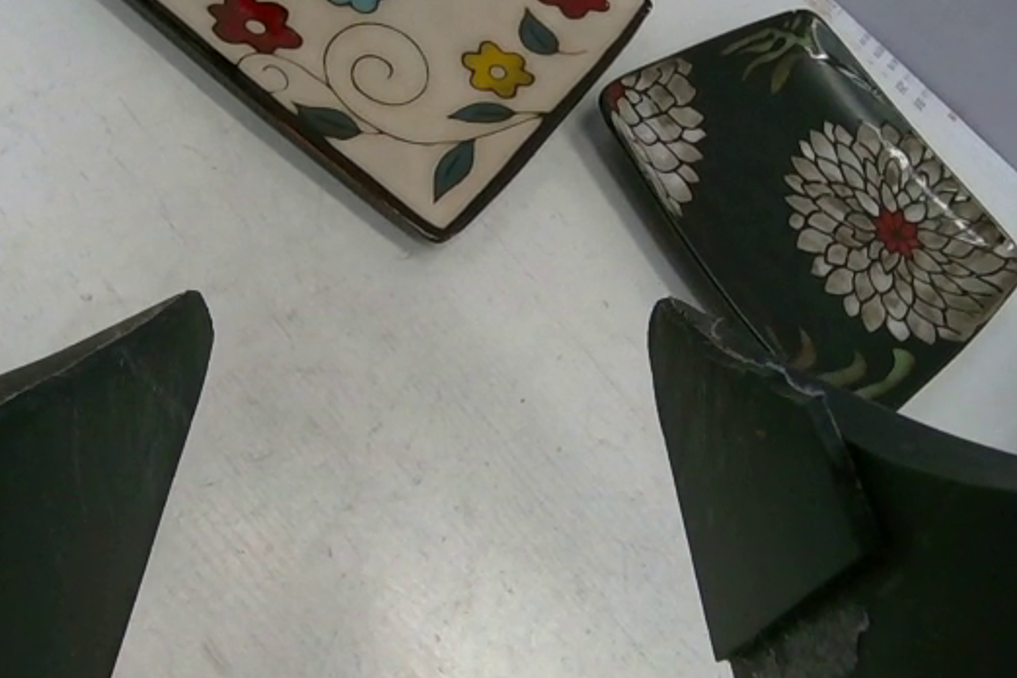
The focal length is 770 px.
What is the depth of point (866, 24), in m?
0.529
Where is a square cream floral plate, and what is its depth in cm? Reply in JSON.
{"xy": [400, 6], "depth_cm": 36.4}
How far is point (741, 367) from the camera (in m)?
0.106
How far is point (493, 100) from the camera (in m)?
0.353
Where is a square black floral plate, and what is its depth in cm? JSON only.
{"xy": [828, 225], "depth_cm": 39.3}
